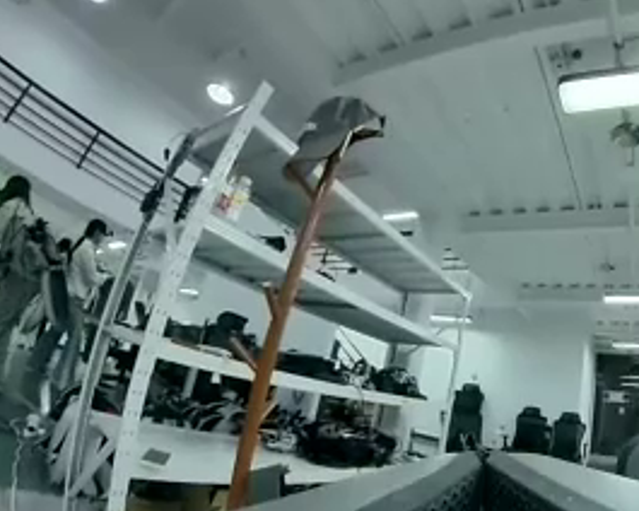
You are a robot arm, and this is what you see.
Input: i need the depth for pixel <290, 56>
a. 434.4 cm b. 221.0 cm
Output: b. 221.0 cm
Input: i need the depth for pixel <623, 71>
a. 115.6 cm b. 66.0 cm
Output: a. 115.6 cm
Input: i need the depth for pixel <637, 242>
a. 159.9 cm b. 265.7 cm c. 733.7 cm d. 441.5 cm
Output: b. 265.7 cm
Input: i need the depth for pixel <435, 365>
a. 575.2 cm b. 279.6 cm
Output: a. 575.2 cm
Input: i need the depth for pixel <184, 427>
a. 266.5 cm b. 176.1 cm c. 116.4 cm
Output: b. 176.1 cm
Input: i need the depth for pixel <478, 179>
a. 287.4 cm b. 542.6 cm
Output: a. 287.4 cm
